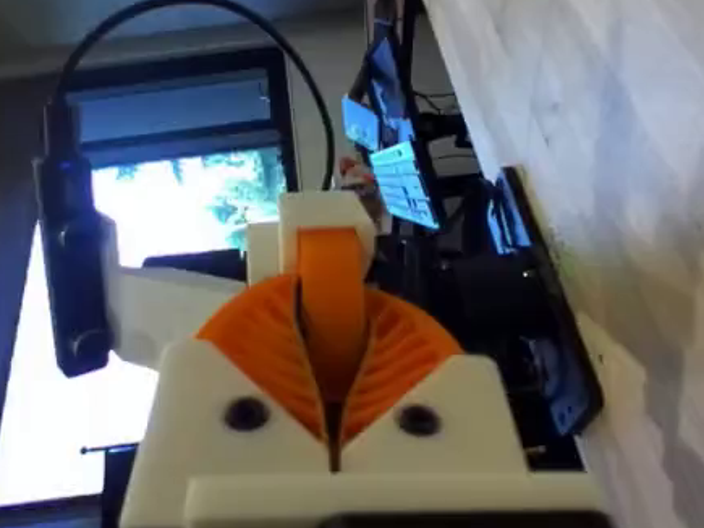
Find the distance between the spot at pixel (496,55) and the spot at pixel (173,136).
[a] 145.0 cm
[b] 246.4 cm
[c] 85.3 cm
[b] 246.4 cm
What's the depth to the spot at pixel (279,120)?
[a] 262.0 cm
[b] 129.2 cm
[a] 262.0 cm
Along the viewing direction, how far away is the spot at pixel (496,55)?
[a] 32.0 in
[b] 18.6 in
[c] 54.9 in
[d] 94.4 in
[b] 18.6 in
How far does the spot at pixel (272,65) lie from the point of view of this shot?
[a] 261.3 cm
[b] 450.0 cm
[a] 261.3 cm
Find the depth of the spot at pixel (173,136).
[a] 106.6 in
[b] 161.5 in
[a] 106.6 in
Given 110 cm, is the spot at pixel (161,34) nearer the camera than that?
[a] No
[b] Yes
[a] No
